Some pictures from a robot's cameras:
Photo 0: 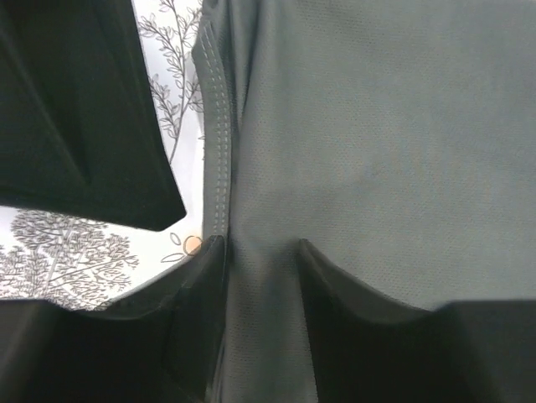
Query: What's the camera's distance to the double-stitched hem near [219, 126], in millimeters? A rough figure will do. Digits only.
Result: 157
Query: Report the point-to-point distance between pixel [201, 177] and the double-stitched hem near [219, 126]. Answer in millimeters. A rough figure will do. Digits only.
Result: 26
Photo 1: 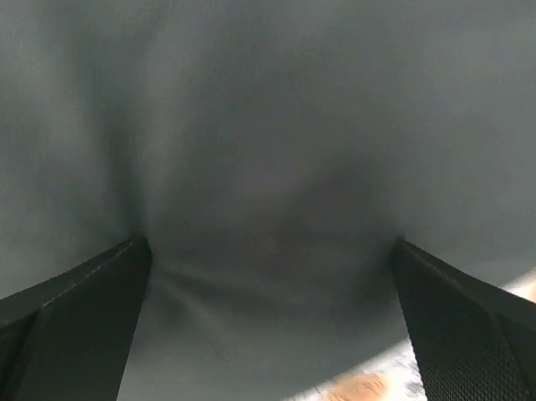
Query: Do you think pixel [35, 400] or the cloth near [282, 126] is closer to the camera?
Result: pixel [35, 400]
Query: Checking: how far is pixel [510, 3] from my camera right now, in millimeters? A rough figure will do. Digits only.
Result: 118
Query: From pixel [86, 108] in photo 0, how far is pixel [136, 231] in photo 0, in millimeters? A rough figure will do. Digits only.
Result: 84
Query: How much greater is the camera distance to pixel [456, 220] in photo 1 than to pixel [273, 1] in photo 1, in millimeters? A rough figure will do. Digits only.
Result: 40
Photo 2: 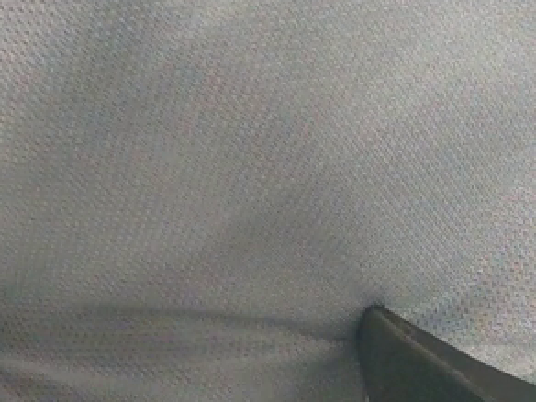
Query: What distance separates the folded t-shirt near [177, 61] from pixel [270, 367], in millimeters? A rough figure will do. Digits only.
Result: 71
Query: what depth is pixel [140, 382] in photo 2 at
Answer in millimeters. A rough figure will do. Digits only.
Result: 151
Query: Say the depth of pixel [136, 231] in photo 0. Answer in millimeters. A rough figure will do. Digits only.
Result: 153
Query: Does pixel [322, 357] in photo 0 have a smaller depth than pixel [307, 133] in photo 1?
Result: Yes.
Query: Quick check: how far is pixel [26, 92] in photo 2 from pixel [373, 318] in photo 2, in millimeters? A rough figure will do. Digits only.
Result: 76
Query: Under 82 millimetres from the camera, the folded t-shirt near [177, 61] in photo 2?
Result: No.
